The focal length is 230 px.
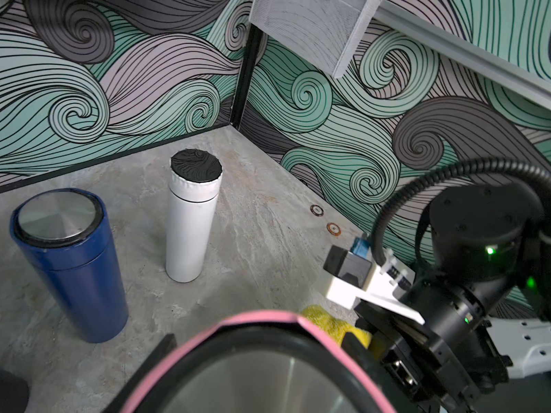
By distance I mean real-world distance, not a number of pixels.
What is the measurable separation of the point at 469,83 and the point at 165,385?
0.688 meters

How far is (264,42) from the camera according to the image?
0.695m

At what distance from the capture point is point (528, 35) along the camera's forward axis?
1.467 feet

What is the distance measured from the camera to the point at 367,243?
229 millimetres

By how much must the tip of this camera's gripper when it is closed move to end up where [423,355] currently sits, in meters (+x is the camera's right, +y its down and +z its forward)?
(0.132, 0.066, 0.109)

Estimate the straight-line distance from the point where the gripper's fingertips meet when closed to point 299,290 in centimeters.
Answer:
40.7

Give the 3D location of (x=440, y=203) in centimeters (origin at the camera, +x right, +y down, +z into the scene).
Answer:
(15.3, -0.2, 22.9)

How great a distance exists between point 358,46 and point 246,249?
1.732ft

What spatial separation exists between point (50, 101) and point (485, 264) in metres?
0.671

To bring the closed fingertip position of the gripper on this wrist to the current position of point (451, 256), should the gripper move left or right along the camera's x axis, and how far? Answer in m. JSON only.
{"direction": "right", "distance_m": 0.160}

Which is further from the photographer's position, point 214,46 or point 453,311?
point 214,46

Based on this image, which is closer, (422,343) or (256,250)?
(422,343)

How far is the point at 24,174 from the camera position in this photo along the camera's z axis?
16.95 inches

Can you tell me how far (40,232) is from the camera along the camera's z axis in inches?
6.49

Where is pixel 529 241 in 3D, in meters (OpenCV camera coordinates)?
(0.199, 0.026, 0.197)

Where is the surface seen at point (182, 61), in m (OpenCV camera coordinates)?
(-0.239, -0.344, 0.579)

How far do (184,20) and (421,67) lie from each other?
1.779 feet

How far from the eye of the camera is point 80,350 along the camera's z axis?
0.960ft

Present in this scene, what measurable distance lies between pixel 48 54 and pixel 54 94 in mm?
63

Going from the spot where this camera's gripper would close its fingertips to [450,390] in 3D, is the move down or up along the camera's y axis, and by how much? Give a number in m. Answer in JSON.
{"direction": "down", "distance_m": 0.089}

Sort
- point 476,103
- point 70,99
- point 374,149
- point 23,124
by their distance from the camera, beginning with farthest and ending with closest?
1. point 374,149
2. point 476,103
3. point 70,99
4. point 23,124

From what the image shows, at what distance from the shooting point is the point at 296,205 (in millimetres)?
656

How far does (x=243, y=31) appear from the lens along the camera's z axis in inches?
26.54

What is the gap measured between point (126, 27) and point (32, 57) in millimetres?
169

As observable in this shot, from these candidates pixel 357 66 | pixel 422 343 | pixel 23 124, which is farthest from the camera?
pixel 357 66

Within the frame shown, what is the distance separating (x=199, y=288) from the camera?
1.332 feet

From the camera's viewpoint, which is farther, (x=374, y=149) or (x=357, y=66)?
(x=374, y=149)
